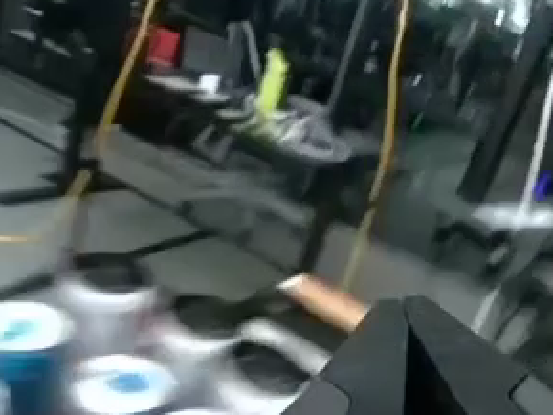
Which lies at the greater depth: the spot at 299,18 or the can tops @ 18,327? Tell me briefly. It would be the spot at 299,18.
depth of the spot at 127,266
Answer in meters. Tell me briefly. 0.44 m.
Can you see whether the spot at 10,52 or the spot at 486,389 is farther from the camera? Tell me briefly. The spot at 10,52, by depth.
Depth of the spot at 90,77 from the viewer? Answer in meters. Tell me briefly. 2.96 m from the camera.
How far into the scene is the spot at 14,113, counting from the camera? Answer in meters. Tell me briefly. Approximately 3.89 m.
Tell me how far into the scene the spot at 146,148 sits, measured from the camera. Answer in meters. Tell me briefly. It's roughly 3.75 m from the lens.
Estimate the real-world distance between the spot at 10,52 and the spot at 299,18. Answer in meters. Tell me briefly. Looks like 1.76 m.
